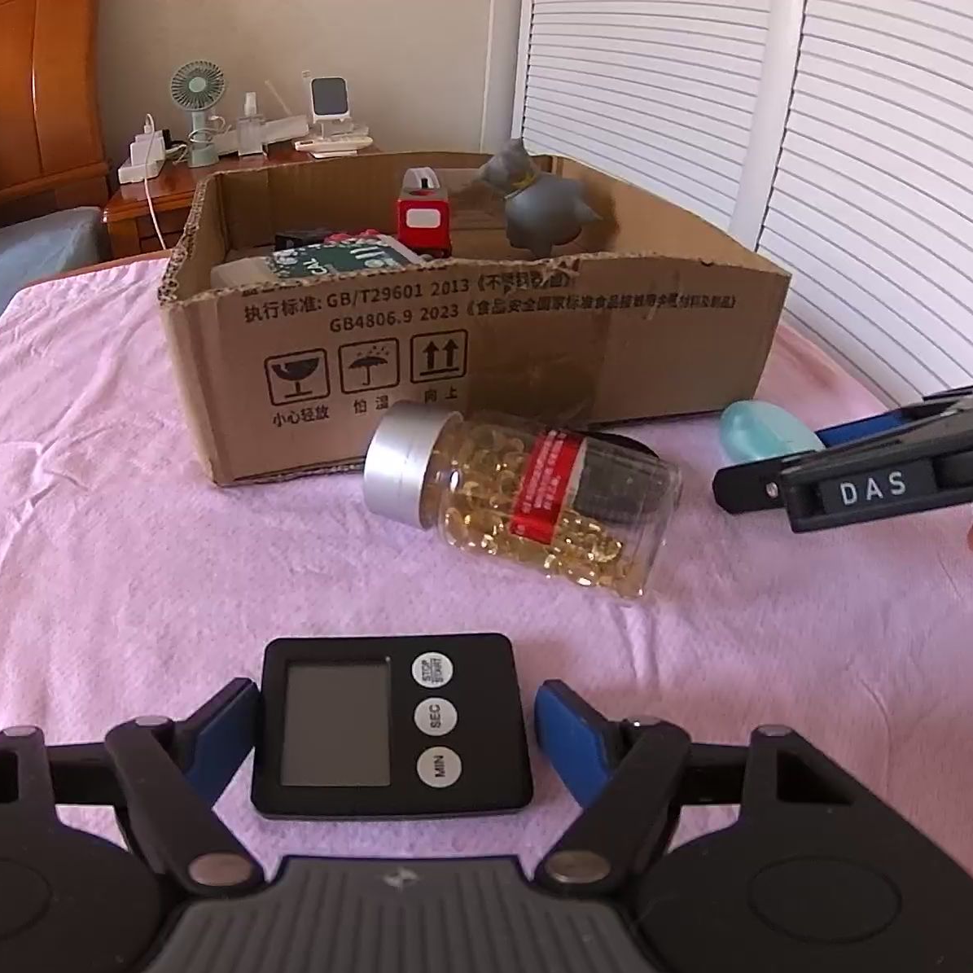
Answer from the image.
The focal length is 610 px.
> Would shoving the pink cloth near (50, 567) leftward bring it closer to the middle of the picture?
No
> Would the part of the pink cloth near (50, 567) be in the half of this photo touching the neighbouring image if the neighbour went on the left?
Yes
